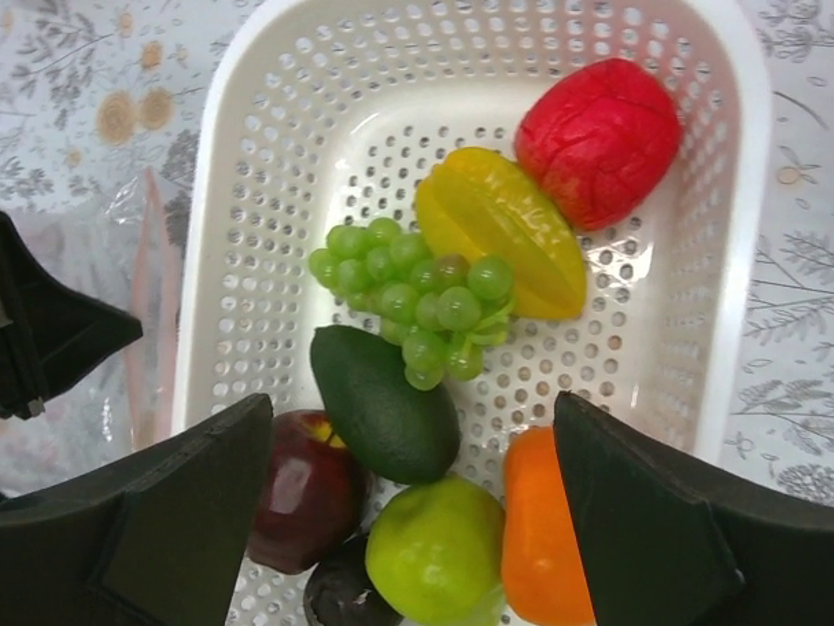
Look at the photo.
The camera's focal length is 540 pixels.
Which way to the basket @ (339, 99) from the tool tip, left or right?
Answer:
left
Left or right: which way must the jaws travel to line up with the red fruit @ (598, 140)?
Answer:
right
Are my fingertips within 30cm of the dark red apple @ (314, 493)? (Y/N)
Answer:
Y
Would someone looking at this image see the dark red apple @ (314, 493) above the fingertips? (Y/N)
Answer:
N
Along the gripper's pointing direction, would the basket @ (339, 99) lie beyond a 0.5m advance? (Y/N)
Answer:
N
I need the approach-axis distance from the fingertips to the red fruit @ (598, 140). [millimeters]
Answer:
111
